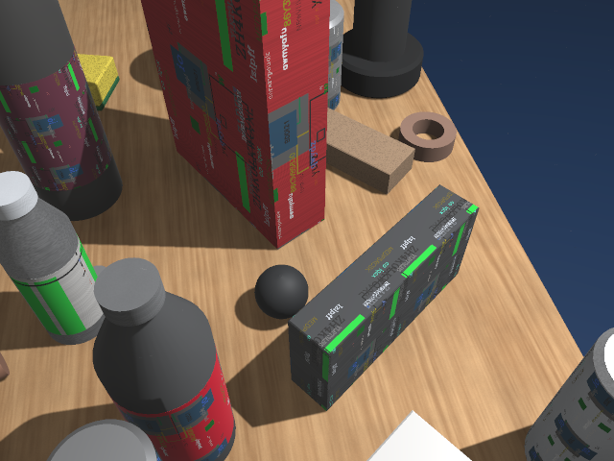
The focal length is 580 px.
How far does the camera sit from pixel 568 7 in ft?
6.850

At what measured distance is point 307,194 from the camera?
48.8cm

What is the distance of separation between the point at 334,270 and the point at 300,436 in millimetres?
146

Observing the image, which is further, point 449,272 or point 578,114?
point 578,114

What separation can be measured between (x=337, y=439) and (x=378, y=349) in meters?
0.071

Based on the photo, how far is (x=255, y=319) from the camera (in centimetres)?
46.5

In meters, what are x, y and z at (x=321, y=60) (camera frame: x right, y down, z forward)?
(0.010, -0.117, 0.398)

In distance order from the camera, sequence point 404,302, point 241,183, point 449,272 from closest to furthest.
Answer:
point 404,302 → point 449,272 → point 241,183

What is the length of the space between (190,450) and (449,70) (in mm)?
1709

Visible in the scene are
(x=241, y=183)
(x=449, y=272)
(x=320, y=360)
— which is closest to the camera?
(x=320, y=360)

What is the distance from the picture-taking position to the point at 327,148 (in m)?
0.565

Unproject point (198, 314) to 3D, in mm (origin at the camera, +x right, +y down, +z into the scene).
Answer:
(-58, 45, 310)

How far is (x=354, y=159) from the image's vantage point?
550 millimetres

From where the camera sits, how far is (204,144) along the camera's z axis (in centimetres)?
52.0

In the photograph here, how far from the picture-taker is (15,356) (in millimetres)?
445

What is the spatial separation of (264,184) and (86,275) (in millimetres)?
149

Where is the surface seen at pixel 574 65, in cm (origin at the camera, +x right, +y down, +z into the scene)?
(85.8, -52.9, 185.5)

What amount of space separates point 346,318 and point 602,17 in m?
2.118

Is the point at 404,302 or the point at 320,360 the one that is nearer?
the point at 320,360

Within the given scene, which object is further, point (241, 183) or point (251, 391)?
point (241, 183)

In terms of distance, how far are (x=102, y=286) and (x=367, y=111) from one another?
0.432 metres

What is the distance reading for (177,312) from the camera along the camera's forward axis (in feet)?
0.947

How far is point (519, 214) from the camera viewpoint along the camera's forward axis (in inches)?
56.97
